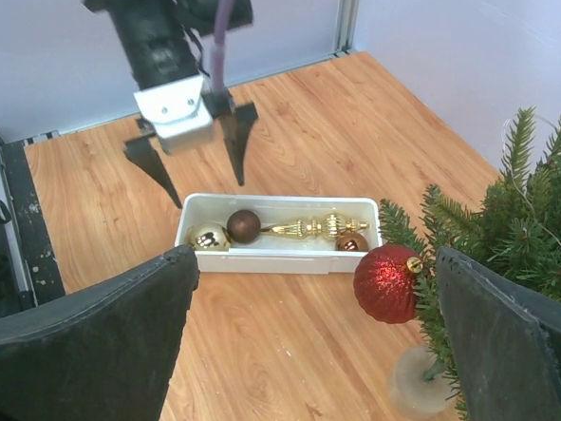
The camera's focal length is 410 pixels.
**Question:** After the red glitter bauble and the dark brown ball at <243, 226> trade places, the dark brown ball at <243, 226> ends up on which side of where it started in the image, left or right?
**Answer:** right

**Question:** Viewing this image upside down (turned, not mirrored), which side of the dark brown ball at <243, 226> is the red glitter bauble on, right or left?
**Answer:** left

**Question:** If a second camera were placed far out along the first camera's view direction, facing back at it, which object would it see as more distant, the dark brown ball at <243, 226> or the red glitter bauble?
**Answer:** the red glitter bauble

